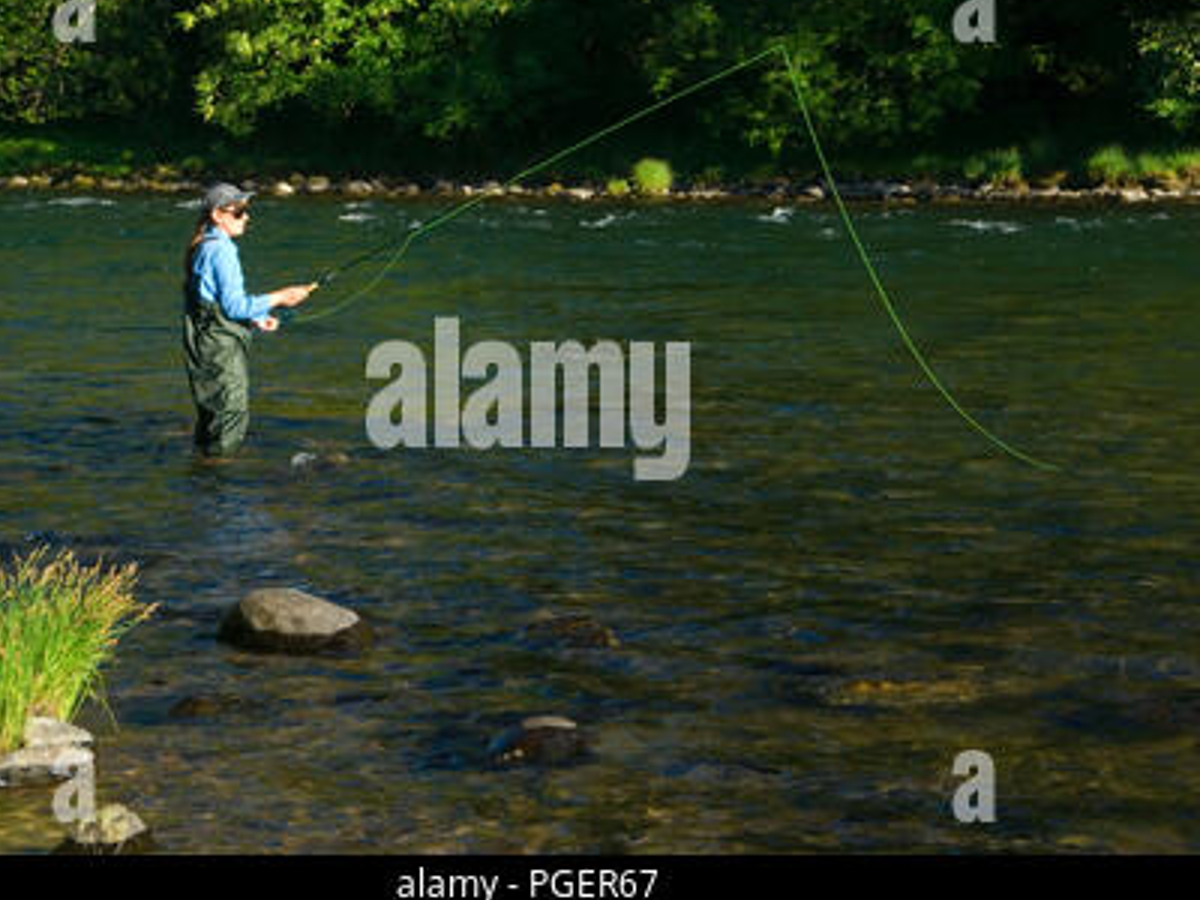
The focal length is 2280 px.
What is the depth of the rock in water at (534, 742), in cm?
796.1
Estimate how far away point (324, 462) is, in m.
13.875
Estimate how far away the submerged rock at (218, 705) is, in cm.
846.9
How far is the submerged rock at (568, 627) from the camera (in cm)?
955.5
